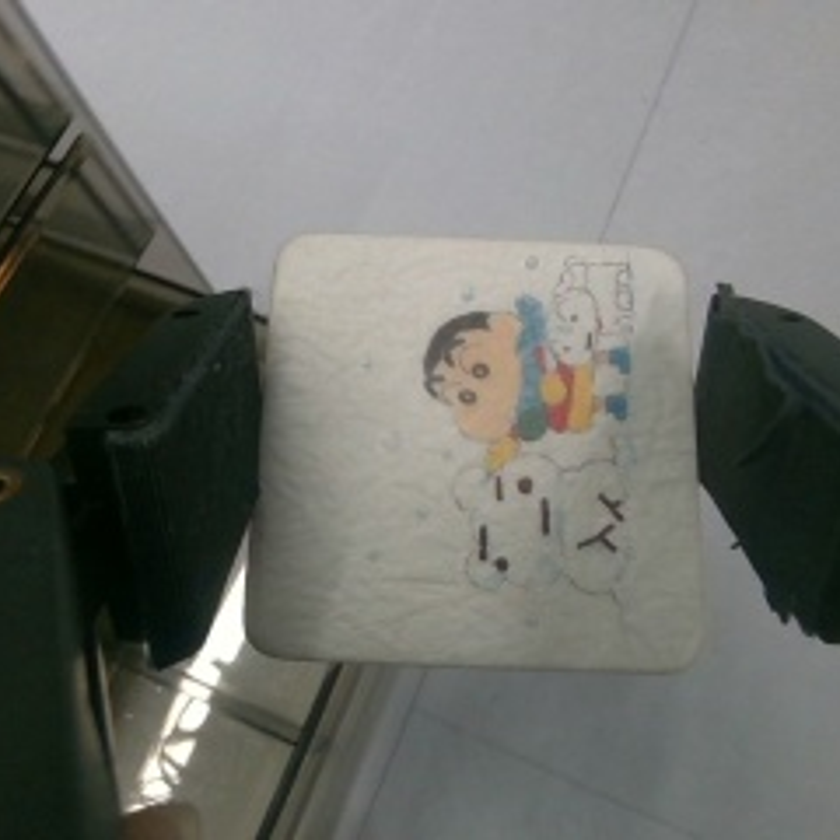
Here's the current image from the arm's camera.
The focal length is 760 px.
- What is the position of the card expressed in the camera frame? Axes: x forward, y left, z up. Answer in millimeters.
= (89, -6, -4)
